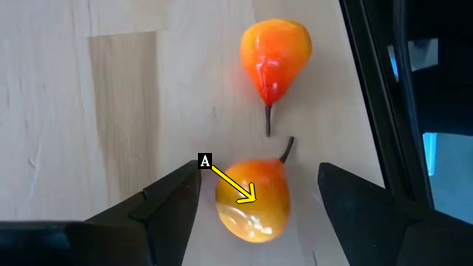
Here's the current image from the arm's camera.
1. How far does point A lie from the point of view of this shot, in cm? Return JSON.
{"answer_cm": 9.4}
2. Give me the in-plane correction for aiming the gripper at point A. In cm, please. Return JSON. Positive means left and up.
{"left_cm": 0.4, "up_cm": -0.1}
